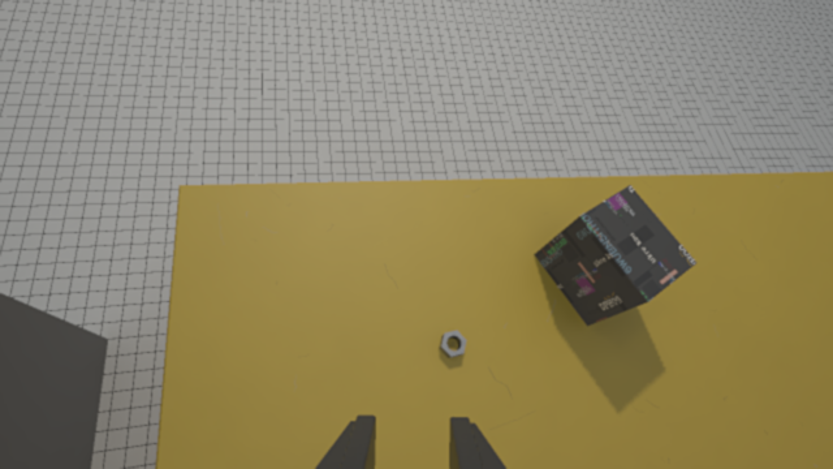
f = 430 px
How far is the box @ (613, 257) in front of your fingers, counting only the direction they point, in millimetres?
roughly 194 millimetres
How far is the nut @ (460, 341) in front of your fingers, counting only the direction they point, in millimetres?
roughly 224 millimetres
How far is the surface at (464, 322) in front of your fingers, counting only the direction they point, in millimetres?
roughly 239 millimetres
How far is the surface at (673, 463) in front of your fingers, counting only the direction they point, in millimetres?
roughly 225 millimetres
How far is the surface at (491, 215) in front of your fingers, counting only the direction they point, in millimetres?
roughly 288 millimetres
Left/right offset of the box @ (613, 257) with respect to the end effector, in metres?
0.153 metres to the right
